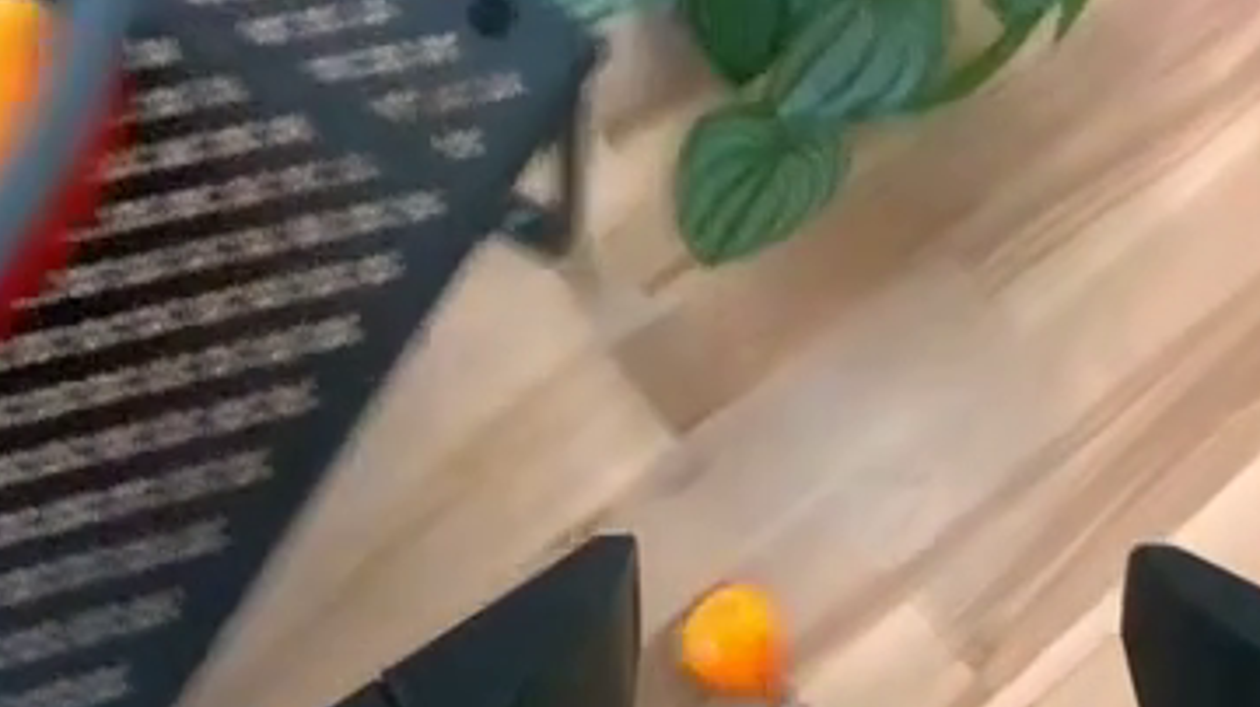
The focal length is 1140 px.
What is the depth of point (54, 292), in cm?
22.2
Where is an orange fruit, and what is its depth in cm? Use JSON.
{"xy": [733, 628], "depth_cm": 34.8}
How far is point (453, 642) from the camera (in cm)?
8.2
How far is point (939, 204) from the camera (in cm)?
40.3
